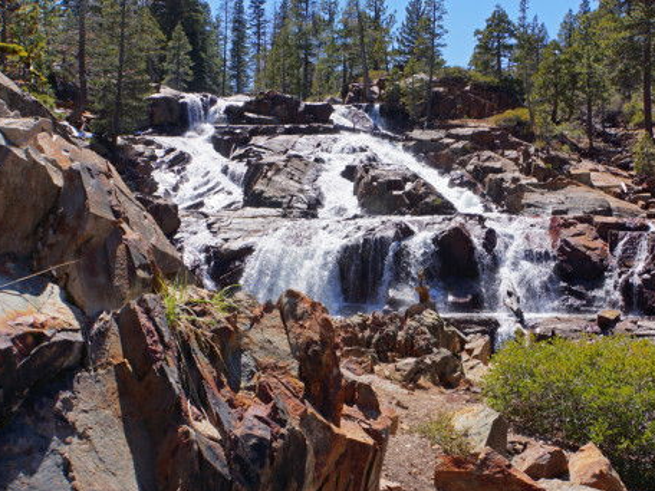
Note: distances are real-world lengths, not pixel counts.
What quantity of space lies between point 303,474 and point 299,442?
226 mm

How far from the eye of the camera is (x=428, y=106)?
153ft

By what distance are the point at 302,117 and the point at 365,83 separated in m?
10.6

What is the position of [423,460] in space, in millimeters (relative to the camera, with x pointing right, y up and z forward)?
(1273, -2852, 7440)

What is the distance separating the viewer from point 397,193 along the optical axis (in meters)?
29.4

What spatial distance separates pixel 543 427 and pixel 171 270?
20.7ft

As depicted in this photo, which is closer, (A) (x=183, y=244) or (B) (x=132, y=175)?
(A) (x=183, y=244)

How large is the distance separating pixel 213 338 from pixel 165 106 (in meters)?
42.4

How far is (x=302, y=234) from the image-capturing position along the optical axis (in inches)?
939

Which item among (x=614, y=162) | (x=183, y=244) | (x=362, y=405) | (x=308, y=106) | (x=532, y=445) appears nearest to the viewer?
(x=362, y=405)

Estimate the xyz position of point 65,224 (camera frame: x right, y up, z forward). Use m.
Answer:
(-1.90, 0.15, 4.24)

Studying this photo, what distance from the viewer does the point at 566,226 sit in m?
23.7

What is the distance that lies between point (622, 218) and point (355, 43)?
132ft

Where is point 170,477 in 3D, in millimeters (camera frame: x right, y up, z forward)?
(-898, -1331, 3317)

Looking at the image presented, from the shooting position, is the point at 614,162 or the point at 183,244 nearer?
the point at 183,244

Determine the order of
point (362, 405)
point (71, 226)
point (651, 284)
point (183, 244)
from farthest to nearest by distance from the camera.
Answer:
point (183, 244) → point (651, 284) → point (362, 405) → point (71, 226)

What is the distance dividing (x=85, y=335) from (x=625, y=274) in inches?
865

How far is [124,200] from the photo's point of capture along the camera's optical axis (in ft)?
18.2

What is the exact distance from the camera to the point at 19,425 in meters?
3.00

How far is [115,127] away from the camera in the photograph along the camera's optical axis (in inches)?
1305

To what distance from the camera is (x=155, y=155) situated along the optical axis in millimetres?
36484

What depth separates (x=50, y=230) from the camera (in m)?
4.13
